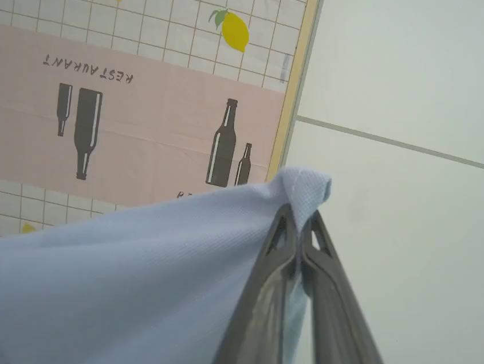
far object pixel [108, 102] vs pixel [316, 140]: pixel [316, 140]
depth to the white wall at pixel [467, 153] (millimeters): 701
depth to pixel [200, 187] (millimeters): 629
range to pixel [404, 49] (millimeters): 655
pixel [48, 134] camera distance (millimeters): 626
